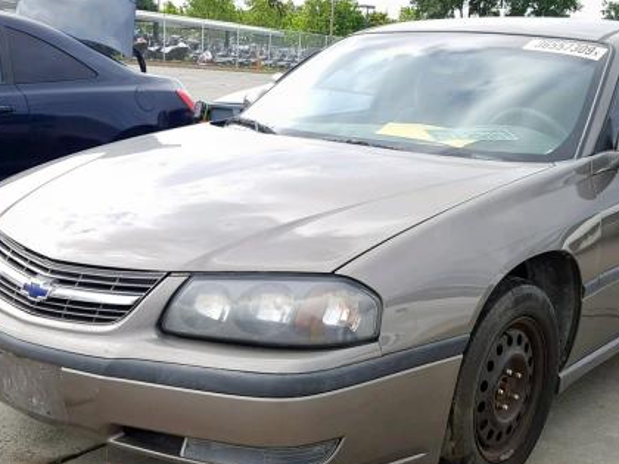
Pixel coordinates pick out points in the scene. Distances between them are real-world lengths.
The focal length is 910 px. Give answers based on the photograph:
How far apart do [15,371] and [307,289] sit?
32.6 inches

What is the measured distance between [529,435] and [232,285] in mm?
1216

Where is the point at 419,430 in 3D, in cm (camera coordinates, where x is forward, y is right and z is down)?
(236, 29, 53)

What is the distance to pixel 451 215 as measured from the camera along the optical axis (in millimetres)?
2479

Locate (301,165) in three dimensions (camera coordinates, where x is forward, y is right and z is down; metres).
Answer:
(2.93, -0.03, -0.21)

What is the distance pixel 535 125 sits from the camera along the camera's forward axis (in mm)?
3150

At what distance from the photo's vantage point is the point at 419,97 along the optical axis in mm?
3401

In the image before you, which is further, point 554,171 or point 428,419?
point 554,171

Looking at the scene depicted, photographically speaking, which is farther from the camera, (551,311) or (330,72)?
(330,72)

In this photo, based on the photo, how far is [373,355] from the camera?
2.20 meters

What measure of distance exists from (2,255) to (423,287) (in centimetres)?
123

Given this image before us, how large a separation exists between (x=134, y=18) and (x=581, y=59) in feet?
15.7

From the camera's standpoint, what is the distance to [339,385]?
2145mm

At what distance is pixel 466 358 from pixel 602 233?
2.83 ft

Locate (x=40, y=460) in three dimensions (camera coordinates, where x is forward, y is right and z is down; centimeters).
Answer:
(293, -86, 74)

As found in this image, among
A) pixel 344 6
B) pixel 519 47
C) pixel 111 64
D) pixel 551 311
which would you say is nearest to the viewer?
pixel 551 311

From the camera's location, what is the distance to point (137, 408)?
2.22 meters

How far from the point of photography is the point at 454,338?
2371 mm

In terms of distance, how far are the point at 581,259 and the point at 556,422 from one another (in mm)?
776

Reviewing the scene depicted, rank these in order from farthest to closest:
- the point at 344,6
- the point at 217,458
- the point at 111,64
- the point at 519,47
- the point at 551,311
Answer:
the point at 344,6 > the point at 111,64 > the point at 519,47 > the point at 551,311 > the point at 217,458

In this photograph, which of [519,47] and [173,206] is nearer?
[173,206]

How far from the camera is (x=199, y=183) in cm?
278

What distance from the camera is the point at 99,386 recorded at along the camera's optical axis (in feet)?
7.37
